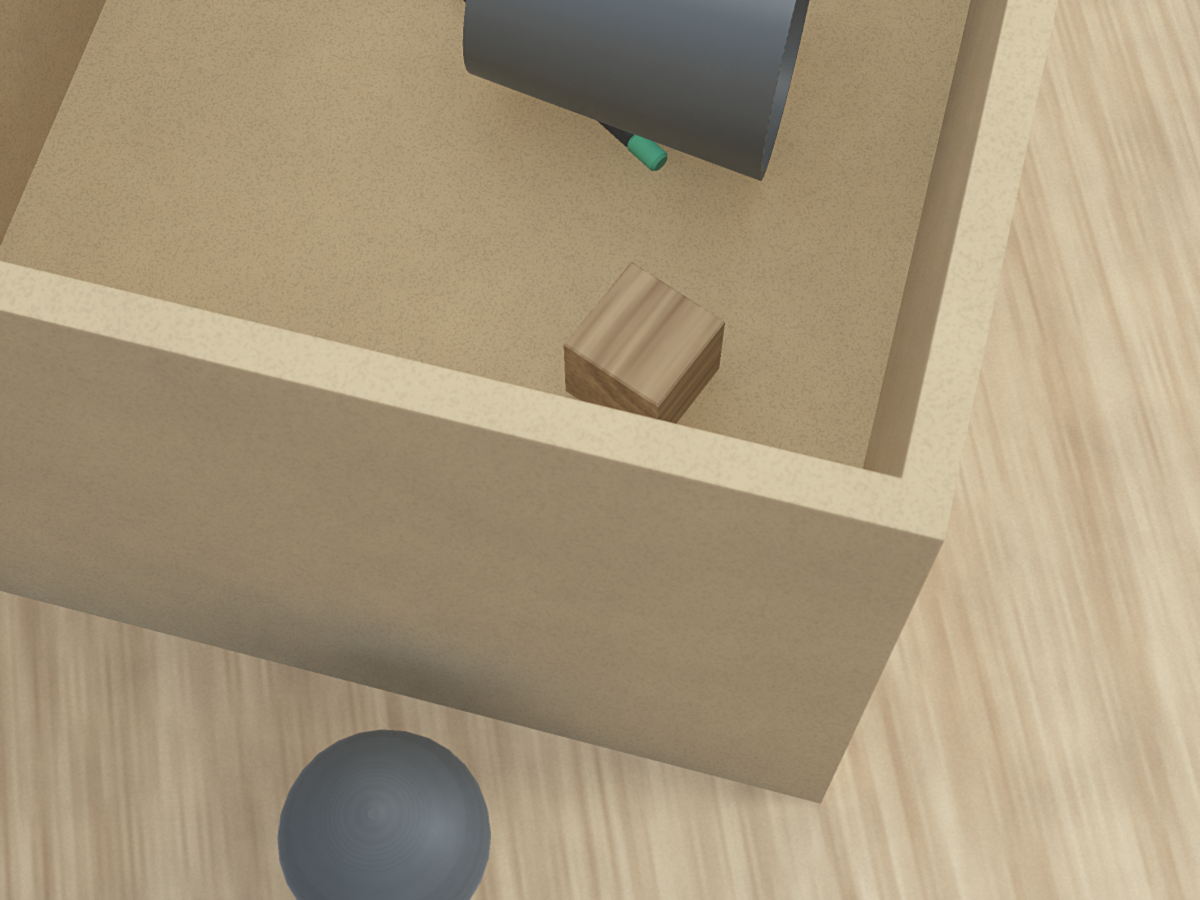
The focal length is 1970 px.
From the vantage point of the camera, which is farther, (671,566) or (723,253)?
(723,253)

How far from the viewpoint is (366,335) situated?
0.61 meters

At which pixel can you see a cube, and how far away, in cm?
[643, 349], 57.3 cm

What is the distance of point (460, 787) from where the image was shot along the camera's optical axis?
515 mm

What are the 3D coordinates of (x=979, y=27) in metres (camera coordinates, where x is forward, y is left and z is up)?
(0.520, -0.100, 0.112)

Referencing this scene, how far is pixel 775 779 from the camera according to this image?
547 millimetres

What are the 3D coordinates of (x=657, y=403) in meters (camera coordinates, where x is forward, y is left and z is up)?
(0.566, -0.017, 0.013)

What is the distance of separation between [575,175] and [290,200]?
0.09 m

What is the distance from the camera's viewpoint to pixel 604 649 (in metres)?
0.47

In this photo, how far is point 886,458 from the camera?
446 mm

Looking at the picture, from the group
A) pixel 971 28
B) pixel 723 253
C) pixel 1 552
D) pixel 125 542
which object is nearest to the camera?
pixel 125 542

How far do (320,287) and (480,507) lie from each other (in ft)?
0.76

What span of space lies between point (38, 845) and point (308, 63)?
0.870 ft

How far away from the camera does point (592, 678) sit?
0.50 metres

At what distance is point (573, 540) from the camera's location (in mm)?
408

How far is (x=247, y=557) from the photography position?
19.01 inches

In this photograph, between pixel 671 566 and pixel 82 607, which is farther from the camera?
pixel 82 607

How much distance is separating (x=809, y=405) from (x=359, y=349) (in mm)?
257
